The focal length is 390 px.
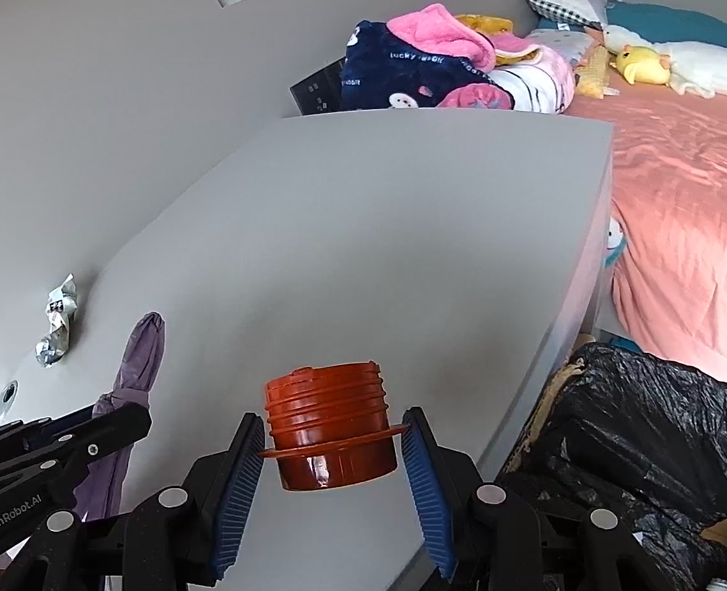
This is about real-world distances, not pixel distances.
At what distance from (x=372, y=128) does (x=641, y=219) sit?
0.542 m

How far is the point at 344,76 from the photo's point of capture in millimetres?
602

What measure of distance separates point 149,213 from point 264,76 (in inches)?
11.24

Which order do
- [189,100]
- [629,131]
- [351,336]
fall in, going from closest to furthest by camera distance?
[351,336] < [189,100] < [629,131]

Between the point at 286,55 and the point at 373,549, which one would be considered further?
the point at 286,55

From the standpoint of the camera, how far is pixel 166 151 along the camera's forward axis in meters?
0.469

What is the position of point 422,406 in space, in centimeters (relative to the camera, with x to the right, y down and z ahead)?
(2.9, 5.2, 17.9)

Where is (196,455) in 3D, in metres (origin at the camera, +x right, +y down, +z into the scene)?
(-0.095, 0.091, 0.197)

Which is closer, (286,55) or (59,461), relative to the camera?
(59,461)

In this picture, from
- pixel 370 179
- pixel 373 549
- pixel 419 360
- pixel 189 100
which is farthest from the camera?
pixel 189 100

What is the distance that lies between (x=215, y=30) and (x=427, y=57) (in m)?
0.321

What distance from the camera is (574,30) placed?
3.947 ft

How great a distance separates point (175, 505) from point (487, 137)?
0.365 metres

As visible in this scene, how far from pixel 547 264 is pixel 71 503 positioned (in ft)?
0.858

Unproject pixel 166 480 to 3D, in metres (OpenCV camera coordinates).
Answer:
(-0.114, 0.107, 0.190)

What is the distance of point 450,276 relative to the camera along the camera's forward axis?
0.758 feet

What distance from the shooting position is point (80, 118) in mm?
361

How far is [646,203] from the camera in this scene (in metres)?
0.591

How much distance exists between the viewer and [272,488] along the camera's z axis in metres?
0.171

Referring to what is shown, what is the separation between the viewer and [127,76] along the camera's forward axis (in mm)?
389

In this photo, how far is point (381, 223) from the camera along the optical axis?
0.289 meters

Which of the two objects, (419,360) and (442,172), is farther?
(442,172)

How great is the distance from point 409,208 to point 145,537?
0.273 m
